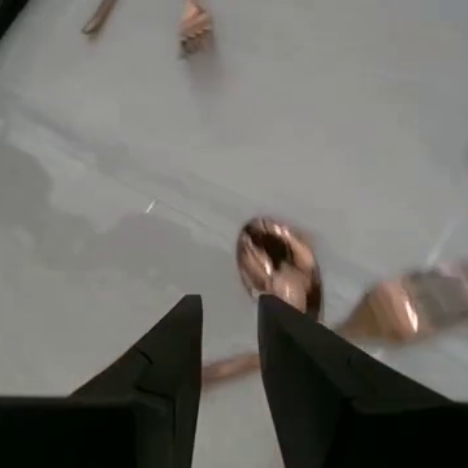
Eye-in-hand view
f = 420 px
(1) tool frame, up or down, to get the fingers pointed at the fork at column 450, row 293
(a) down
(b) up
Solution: (a) down
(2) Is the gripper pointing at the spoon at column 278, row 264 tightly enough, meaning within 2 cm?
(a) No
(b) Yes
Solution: (a) No
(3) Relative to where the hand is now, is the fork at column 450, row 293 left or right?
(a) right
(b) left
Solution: (a) right
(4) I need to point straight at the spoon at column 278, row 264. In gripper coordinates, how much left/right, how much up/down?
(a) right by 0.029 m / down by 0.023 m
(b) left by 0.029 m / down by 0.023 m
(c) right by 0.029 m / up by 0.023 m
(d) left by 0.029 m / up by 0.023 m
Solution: (a) right by 0.029 m / down by 0.023 m
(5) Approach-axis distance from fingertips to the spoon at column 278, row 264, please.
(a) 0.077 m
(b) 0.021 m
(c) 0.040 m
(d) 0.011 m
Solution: (a) 0.077 m
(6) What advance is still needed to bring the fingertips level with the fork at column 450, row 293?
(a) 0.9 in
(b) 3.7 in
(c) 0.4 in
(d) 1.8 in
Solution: (d) 1.8 in
